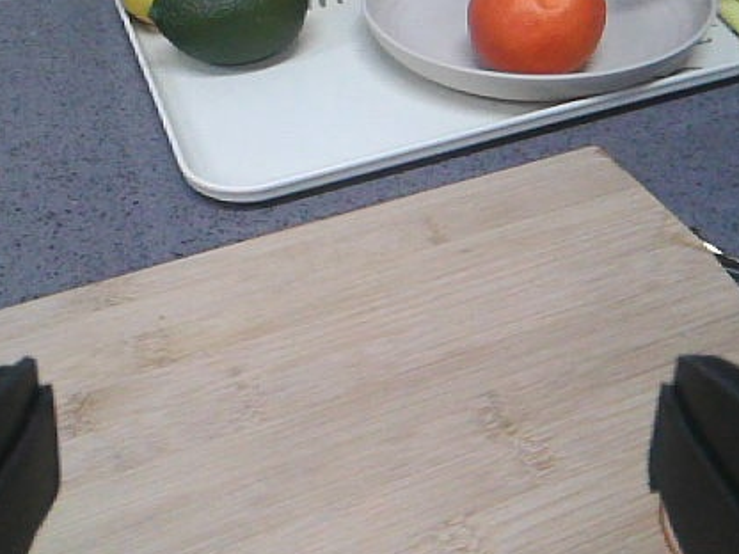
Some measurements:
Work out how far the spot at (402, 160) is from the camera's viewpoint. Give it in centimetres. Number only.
41.6

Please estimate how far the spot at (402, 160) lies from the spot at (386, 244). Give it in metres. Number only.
0.069

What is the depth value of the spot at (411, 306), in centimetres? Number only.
33.7

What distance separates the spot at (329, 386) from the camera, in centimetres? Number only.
31.0

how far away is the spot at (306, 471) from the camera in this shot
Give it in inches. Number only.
11.2

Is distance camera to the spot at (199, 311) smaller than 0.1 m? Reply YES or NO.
NO.

